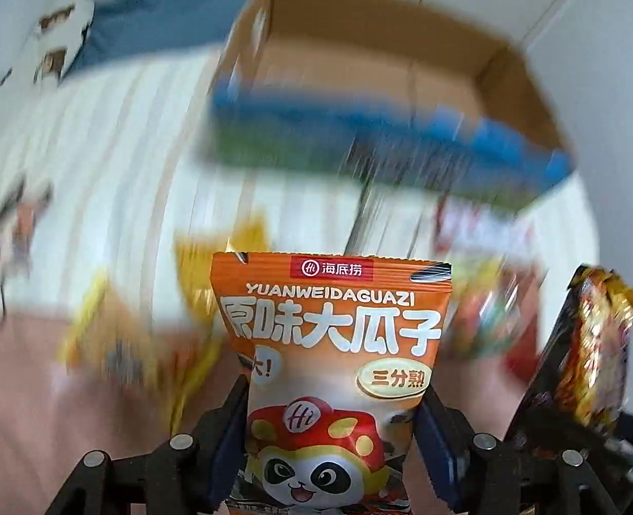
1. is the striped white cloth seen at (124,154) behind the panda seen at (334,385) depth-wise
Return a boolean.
True
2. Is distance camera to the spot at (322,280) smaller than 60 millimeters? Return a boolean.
False
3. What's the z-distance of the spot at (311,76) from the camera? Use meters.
0.325 meters
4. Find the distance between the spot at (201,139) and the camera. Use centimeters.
25.7 centimeters
